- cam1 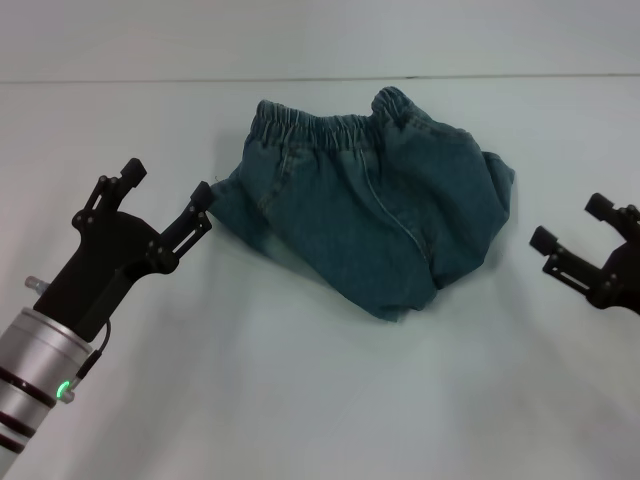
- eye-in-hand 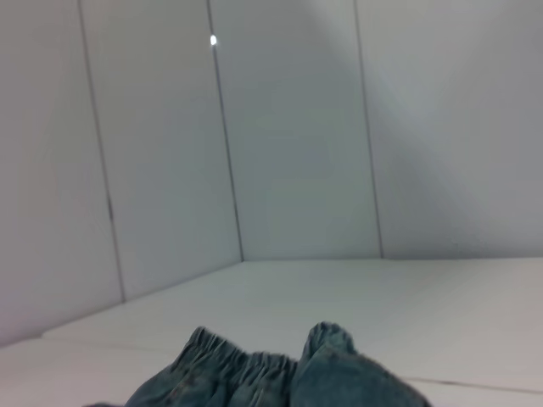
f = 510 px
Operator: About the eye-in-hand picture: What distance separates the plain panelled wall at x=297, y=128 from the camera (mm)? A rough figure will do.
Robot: 1235 millimetres
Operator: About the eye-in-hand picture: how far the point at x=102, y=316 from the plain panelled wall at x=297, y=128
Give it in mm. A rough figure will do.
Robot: 606 millimetres
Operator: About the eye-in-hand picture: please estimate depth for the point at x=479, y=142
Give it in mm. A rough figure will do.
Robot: 1023 millimetres
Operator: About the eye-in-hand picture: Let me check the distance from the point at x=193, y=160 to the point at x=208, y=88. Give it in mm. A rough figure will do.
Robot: 193 millimetres
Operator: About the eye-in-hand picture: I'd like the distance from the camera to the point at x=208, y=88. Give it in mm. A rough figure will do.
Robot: 1282 millimetres
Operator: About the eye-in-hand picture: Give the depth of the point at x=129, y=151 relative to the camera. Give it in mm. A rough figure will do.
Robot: 1083 millimetres
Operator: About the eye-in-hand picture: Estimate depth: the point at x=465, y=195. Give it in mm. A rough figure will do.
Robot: 1052 millimetres
